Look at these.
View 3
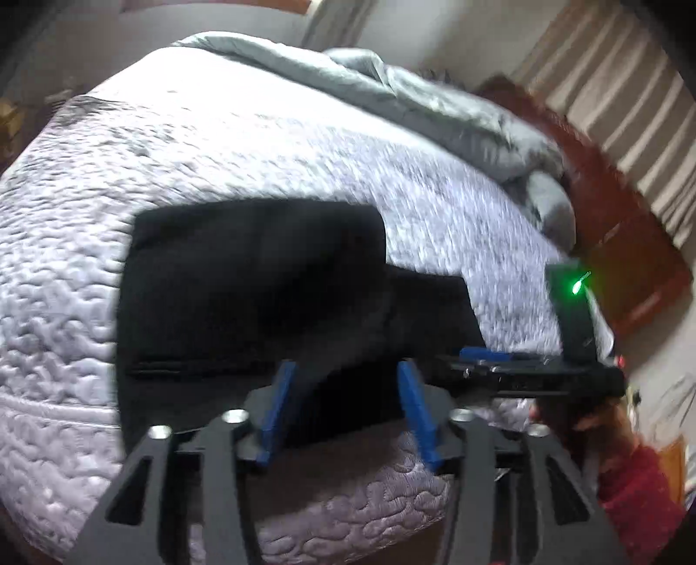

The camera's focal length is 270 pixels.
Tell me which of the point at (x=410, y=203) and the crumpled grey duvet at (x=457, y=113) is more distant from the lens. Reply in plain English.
The crumpled grey duvet at (x=457, y=113) is the more distant one.
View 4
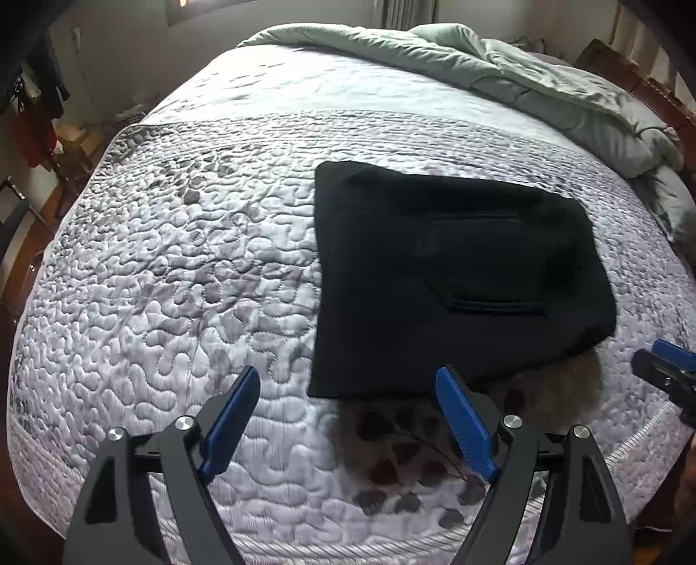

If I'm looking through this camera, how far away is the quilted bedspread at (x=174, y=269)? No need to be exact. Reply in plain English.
I'd estimate 22 centimeters.
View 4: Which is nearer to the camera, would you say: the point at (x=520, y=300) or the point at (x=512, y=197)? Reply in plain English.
The point at (x=520, y=300) is closer.
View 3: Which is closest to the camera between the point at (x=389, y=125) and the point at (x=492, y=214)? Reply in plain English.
the point at (x=492, y=214)
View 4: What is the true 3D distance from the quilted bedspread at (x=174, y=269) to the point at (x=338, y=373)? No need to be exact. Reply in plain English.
Roughly 19 centimeters in a straight line.
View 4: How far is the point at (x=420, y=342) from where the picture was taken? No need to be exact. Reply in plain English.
Approximately 16 centimeters.
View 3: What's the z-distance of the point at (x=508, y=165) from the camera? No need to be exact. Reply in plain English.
Roughly 81 centimeters.
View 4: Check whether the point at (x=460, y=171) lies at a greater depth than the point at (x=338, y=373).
yes
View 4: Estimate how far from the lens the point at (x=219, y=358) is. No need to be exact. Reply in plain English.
Maybe 19 centimeters.
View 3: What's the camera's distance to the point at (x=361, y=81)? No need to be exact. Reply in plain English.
78 centimeters.
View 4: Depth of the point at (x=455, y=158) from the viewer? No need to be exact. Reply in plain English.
The depth is 35 centimeters.
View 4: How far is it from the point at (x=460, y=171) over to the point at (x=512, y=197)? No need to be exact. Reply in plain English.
They're about 15 centimeters apart.
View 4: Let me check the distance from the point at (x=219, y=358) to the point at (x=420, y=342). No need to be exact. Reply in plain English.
I'd say 15 centimeters.
